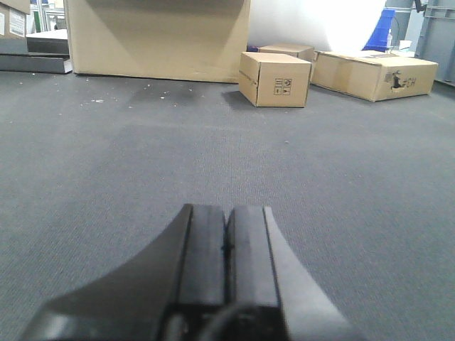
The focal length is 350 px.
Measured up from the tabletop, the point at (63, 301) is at 15 cm.
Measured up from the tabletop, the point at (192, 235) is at 14 cm.
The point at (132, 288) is 15 cm above the tabletop.
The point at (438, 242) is 0 cm above the tabletop.
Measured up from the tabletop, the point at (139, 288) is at 15 cm.
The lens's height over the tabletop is 20 cm.
